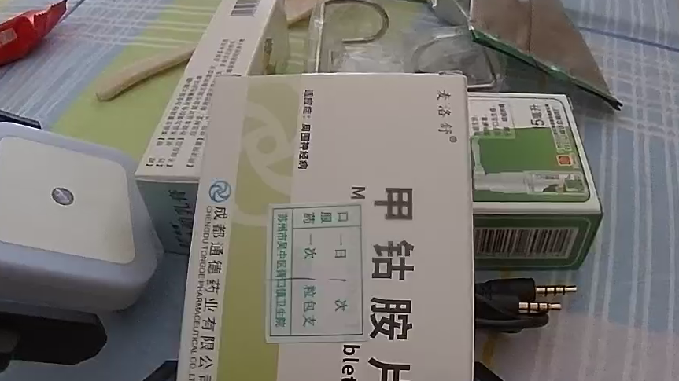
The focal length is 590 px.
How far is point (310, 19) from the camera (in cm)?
27.9
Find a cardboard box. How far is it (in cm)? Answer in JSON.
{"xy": [247, 34], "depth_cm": 22.1}
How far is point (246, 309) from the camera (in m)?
0.126
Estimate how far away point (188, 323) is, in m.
0.127
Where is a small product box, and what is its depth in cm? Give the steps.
Position in the image: (326, 338)
Edge pixels: (185, 294), (472, 309)
Span in pixels = √((472 − 185)² + (309 − 294)²) = 287 px
Physical span ≈ 6.3 cm
Distance from the camera = focal length × physical span ÷ span in pixels = 590 × 6.3 ÷ 287 = 13.0 cm
